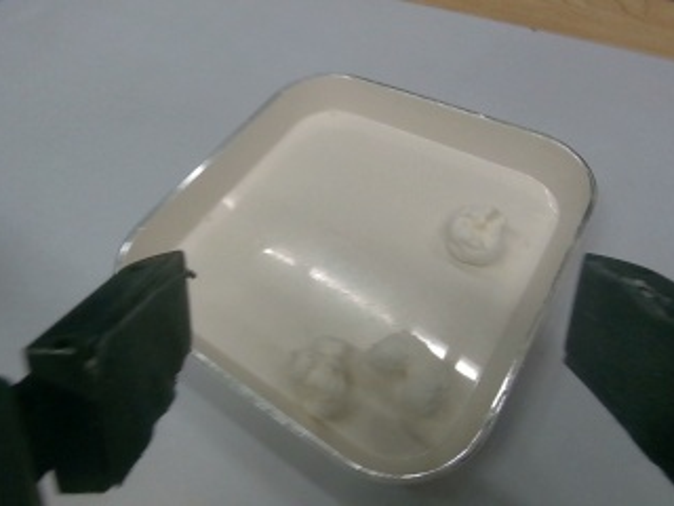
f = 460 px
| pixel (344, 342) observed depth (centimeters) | 17 |
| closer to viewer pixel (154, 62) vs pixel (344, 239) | pixel (344, 239) |
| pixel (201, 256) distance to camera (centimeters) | 20 |
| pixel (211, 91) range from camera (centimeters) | 27 |
